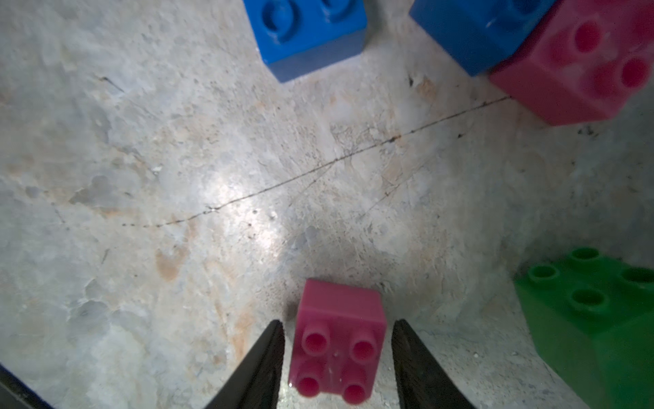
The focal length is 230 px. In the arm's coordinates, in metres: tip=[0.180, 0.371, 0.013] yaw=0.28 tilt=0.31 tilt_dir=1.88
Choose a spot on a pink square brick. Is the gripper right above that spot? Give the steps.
Pink square brick: at (339, 339)
Spot straight below the gripper: (334, 333)
Offset right in the image ≈ 0.002 m
Offset up in the image ≈ 0.006 m (as if seen from straight overhead; perspective puts the point's pixel below the landing spot)
Image right, in the arm's axes = (cos(yaw), sin(yaw)) = (cos(0.28), sin(0.28)) = (0.961, 0.276)
Image up, in the arm's axes = (-sin(yaw), cos(yaw)) = (-0.276, 0.961)
Move = offset right × image right + offset up × image up = 0.002 × (0.961, 0.276) + 0.006 × (-0.276, 0.961) = (0.000, 0.006) m
New position = tip + move = (0.180, 0.371) + (0.000, 0.006) = (0.180, 0.377) m
Distance to move = √(0.000² + 0.006²) = 0.006 m
Lined up (within 0.02 m)? 0.006 < 0.02, so yes
